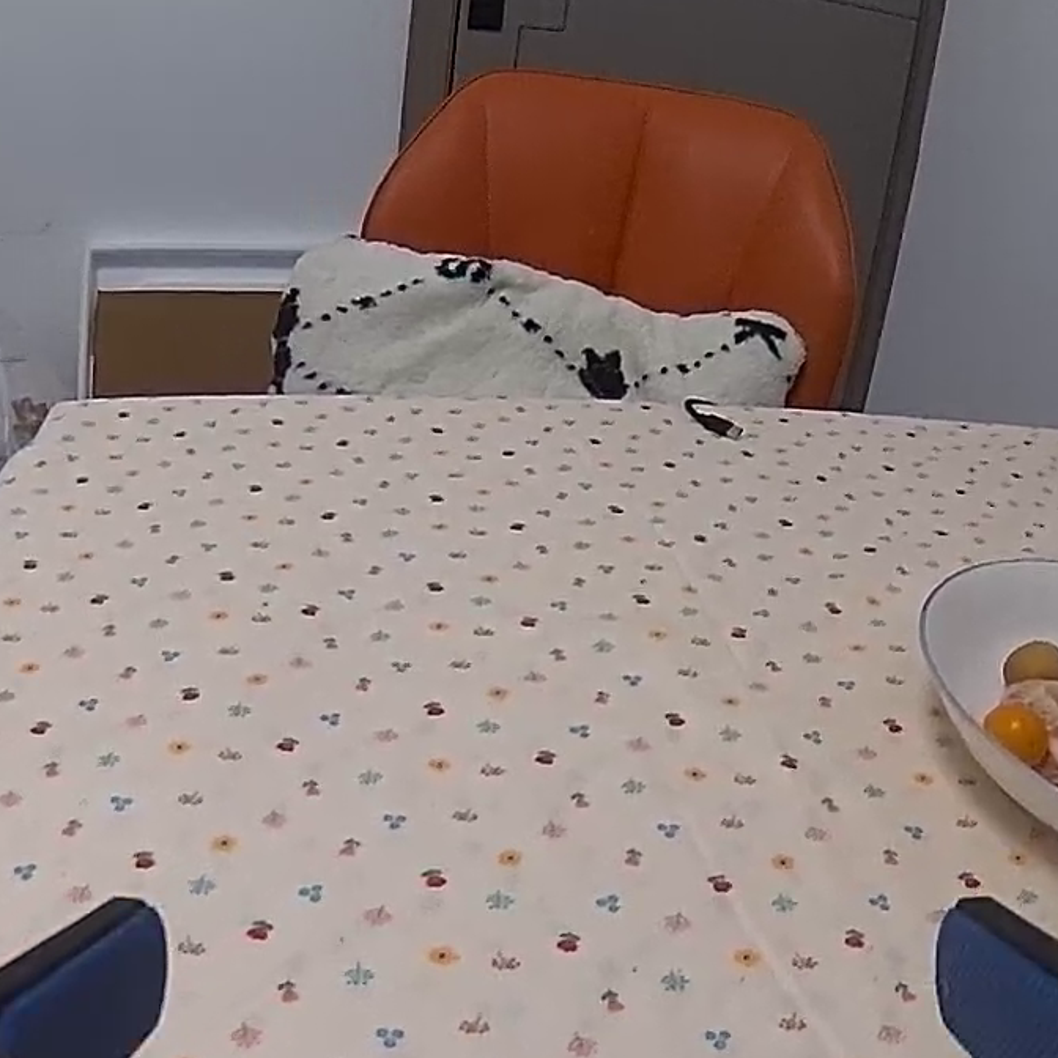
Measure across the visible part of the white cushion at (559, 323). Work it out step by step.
True span ≈ 46.1 cm
Edges: (278, 316), (796, 330)
Span in pixels = √((796 − 278)² + (330 − 316)²) = 518 px
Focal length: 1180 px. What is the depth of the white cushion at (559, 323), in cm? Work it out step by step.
Distance from the camera = focal length × true span ÷ span in pixels = 1180 × 46.1 ÷ 518 = 105.0 cm
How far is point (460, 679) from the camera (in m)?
0.433
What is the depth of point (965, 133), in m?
1.689
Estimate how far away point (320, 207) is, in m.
1.718
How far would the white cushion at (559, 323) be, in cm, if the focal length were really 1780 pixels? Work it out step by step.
Distance from the camera = focal length × true span ÷ span in pixels = 1780 × 46.1 ÷ 518 = 158.4 cm
